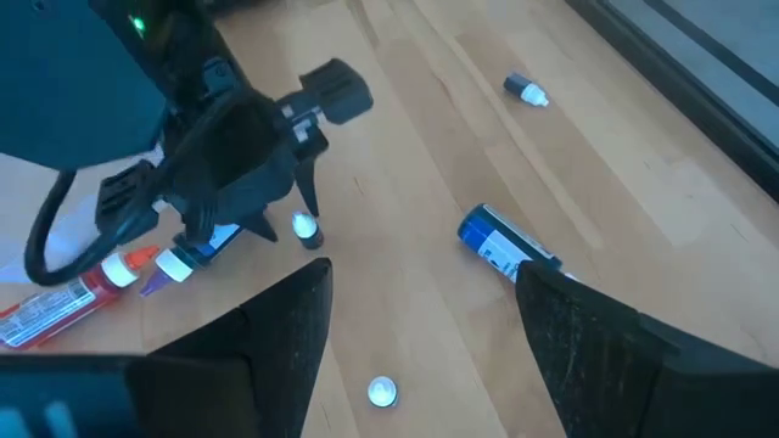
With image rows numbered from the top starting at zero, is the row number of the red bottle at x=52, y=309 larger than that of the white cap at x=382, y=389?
No
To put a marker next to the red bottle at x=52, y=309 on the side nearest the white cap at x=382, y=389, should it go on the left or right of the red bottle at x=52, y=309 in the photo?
Right
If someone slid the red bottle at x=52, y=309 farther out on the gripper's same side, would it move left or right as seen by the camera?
Left
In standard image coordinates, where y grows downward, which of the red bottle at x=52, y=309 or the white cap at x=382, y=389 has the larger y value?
The white cap
